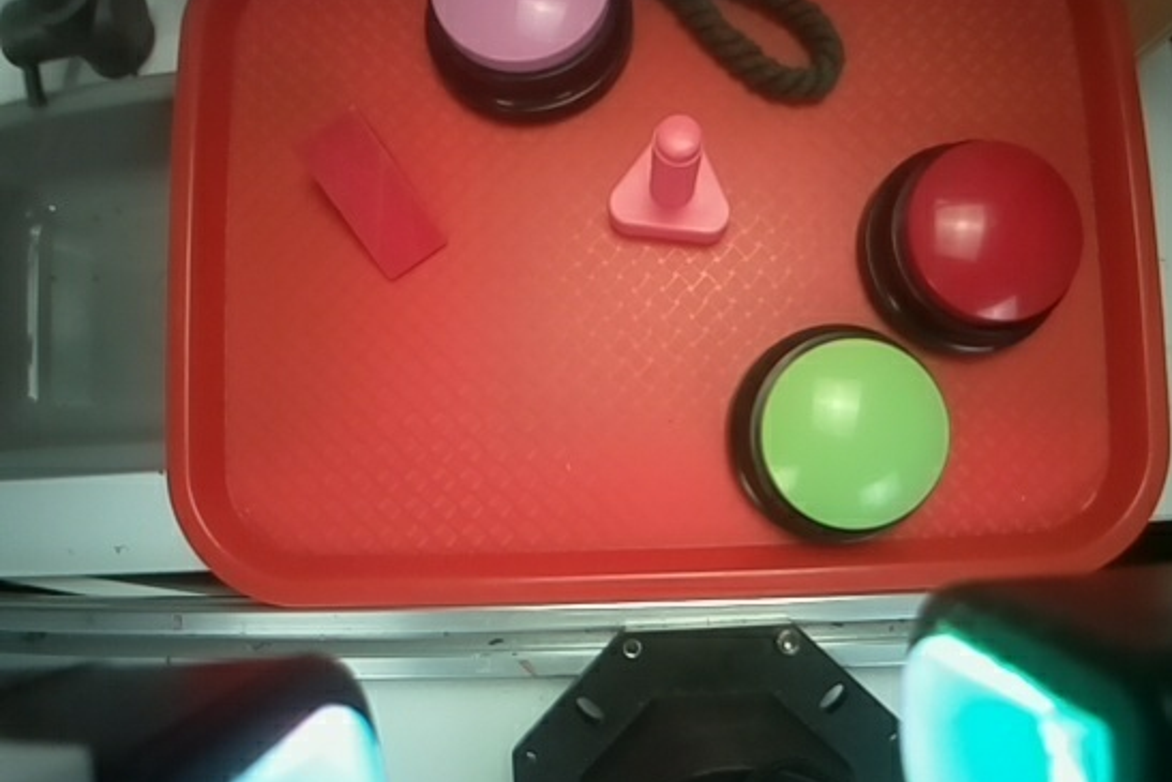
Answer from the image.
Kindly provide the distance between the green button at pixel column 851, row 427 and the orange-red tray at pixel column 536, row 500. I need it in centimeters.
12.9 centimeters.
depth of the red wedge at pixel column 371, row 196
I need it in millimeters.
286 millimeters.
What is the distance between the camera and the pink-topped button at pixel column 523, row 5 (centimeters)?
26.1 centimeters.
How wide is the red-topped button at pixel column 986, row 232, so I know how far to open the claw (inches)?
2.9 inches.
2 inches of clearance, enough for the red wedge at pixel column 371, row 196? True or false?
True.
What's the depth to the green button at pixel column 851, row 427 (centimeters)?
26.0 centimeters.
